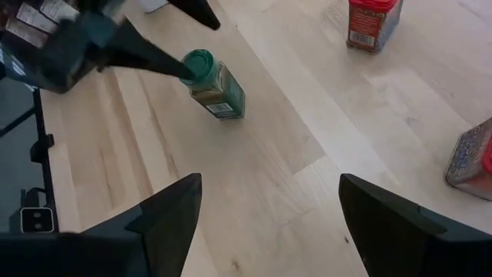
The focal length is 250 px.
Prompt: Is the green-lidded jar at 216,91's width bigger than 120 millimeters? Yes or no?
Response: no

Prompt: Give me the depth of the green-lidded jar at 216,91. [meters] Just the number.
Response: 0.276

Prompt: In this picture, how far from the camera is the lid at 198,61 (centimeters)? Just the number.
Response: 26.8

